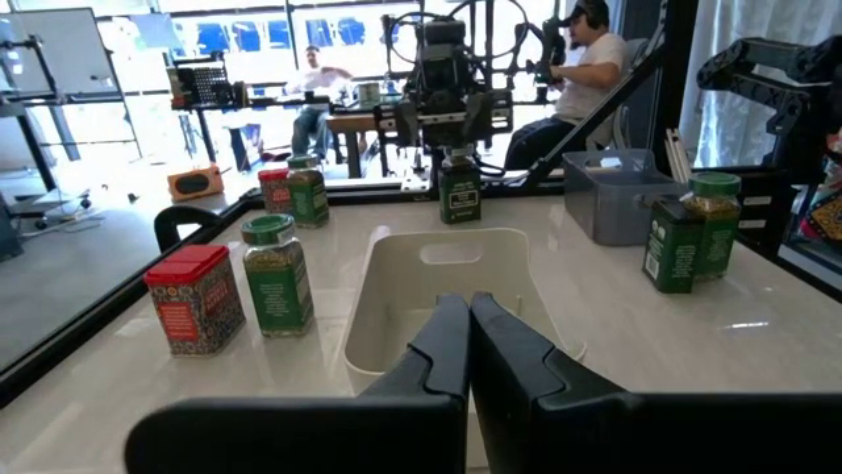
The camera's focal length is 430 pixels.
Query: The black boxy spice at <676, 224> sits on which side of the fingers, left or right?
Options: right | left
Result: right
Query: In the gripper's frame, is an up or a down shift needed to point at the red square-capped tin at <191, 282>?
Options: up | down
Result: down
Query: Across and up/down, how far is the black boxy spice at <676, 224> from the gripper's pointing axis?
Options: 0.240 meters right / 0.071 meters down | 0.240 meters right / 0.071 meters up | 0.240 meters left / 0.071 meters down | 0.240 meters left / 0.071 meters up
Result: 0.240 meters right / 0.071 meters down
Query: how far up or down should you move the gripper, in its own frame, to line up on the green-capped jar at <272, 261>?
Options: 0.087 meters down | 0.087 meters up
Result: 0.087 meters down
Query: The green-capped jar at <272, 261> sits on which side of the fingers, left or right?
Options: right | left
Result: left
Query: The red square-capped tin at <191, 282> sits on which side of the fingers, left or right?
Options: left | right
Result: left
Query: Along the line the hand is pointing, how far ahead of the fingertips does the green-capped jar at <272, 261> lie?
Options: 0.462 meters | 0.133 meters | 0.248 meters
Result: 0.248 meters
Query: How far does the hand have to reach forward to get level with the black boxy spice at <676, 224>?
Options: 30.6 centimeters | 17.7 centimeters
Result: 30.6 centimeters
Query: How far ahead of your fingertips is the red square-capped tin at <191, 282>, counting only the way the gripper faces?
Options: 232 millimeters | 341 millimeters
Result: 232 millimeters
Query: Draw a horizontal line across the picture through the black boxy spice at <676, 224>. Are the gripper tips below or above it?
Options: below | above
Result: below
